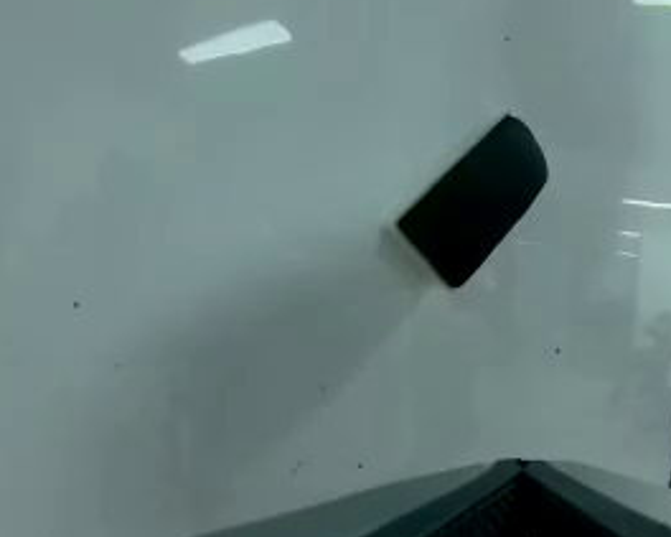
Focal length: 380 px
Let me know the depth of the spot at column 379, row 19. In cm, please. 22
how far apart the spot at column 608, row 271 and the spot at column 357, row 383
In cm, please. 25
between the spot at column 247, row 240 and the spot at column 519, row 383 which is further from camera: spot at column 519, row 383
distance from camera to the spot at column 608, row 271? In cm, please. 28
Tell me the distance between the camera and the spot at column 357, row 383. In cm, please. 23
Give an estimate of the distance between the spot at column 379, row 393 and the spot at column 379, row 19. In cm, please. 23
